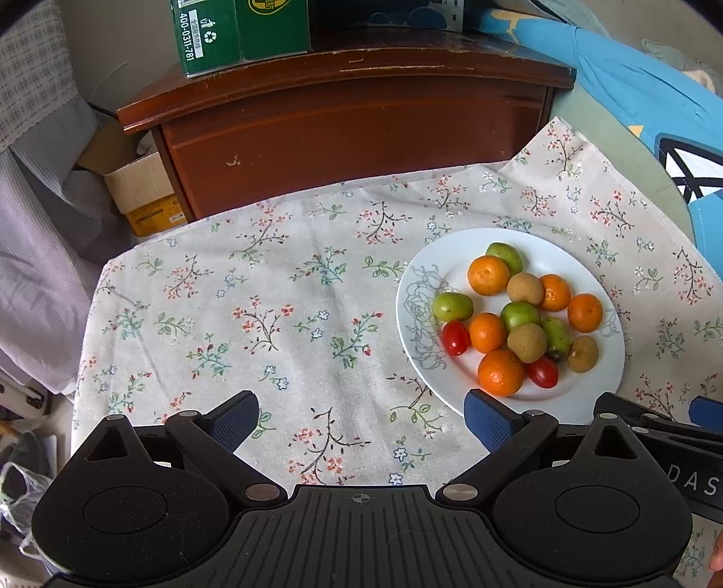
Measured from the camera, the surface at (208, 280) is 12.0 inches away.
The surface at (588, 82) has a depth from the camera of 10.3 inches.
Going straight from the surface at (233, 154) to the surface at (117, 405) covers 10.2 inches.
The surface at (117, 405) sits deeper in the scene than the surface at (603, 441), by 5.9 inches.
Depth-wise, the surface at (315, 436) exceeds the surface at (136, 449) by 5.9 inches.
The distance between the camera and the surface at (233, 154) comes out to 11.6 inches.
